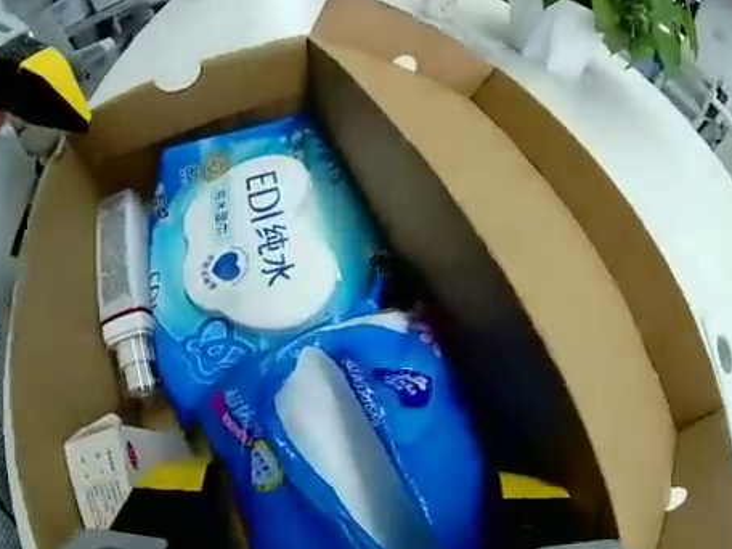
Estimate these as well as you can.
does point <501, 276> exceed 38 mm in distance from the camera
Answer in JSON.
=> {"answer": true}
Which one is more in the foreground, the small bottle near <122, 289> or point <270, 508>? Answer in JSON.
=> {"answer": "point <270, 508>"}
Distance of the small bottle near <122, 289> relative to point <501, 276>? Report lengths in mm. Answer in JSON.
=> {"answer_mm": 165}
Tell me the distance from the viewpoint to point <291, 48>. Report lengths in mm. Answer in JSON.
=> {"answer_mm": 156}
Now determine: point <142, 371> or point <416, 23>, which is farther from the camera? Answer in JSON.
=> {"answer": "point <416, 23>"}
If you stretched a string from point <345, 65> straight to point <291, 48>, how long would it be? Report lengths in mm. Answer in JSON.
=> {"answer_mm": 41}
What is the depth value of point <345, 65>? Report lengths in mm. Answer in JSON.
=> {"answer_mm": 144}
